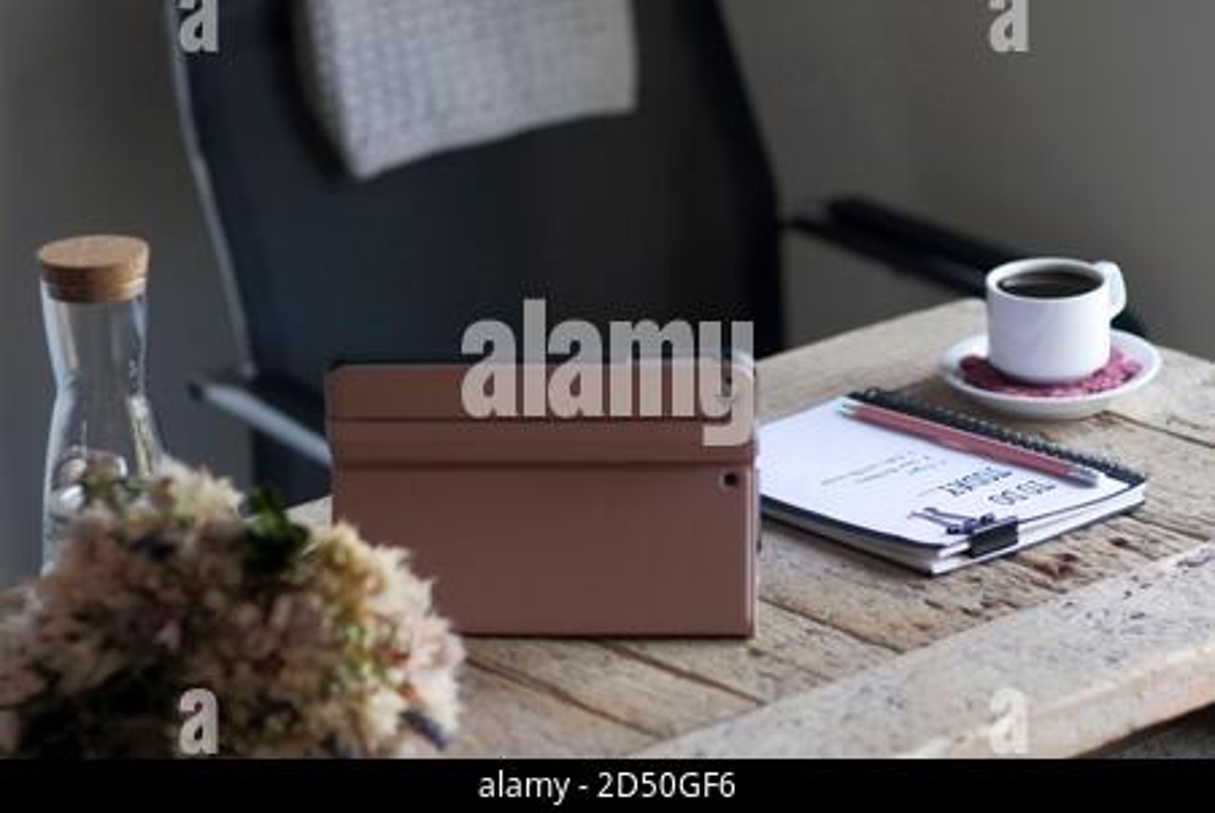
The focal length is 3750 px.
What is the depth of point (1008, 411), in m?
2.402
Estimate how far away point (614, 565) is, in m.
2.091
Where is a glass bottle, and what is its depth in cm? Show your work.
Location: (95, 371)
Endpoints: (47, 568), (101, 239)
Apparent size = sqrt((101 - 47)^2 + (568 - 239)^2) = 333 px
True size: about 19.3 cm
Distance = focal length * true size / apparent size = 3750 * 19.3 / 333 = 217.3 cm
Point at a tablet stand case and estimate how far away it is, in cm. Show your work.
Location: (549, 506)
Endpoints: (333, 447), (754, 565)
Apparent size = sqrt((754 - 333)^2 + (565 - 447)^2) = 437 px
True size: about 24.3 cm
Distance = focal length * true size / apparent size = 3750 * 24.3 / 437 = 208.5 cm
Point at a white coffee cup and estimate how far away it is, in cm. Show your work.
Location: (1051, 317)
Endpoints: (989, 349), (1124, 282)
Apparent size = sqrt((1124 - 989)^2 + (349 - 282)^2) = 151 px
True size: about 9.7 cm
Distance = focal length * true size / apparent size = 3750 * 9.7 / 151 = 240.9 cm
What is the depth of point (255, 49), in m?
2.950
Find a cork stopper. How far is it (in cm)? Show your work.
Location: (95, 268)
Endpoints: (44, 271), (147, 268)
Apparent size = sqrt((147 - 44)^2 + (271 - 268)^2) = 103 px
True size: about 5.8 cm
Distance = focal length * true size / apparent size = 3750 * 5.8 / 103 = 211.2 cm
